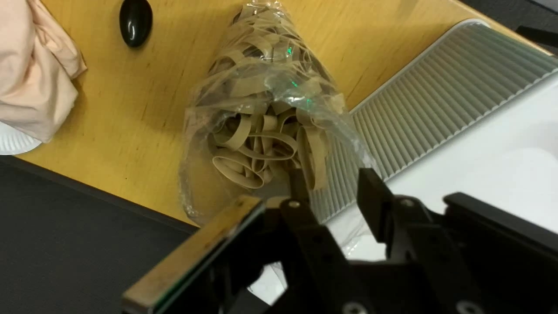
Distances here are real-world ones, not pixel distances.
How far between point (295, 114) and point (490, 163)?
0.168 m

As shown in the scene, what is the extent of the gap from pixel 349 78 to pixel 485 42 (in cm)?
14.5

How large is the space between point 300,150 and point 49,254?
1.485ft

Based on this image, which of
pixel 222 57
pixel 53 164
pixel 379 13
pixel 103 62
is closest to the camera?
pixel 222 57

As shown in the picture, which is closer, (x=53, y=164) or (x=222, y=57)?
(x=222, y=57)

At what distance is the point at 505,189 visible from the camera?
11.01 inches

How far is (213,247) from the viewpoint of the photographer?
0.323 feet

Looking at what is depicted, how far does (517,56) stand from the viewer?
262mm

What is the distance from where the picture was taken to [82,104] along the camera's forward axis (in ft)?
1.478

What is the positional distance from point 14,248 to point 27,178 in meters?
0.117

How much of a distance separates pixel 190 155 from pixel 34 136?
0.351m

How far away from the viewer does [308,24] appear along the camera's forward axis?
1.216 feet

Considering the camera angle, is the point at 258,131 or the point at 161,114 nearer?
the point at 258,131

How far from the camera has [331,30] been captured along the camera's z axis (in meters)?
0.373

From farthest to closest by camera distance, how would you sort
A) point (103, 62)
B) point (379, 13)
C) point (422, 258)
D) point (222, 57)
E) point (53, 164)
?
point (53, 164), point (103, 62), point (379, 13), point (222, 57), point (422, 258)

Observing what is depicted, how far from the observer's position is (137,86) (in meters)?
0.429

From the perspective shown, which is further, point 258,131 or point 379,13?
point 379,13

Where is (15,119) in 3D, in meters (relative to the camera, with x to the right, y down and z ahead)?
(-0.314, -0.045, 0.382)

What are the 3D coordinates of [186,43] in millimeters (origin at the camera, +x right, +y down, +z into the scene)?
(-114, -140, 393)

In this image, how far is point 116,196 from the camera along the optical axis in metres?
0.541

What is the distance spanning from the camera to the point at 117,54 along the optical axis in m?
0.407

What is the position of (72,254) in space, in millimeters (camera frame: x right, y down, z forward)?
(-330, 156, 512)

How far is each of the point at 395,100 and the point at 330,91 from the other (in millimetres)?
121
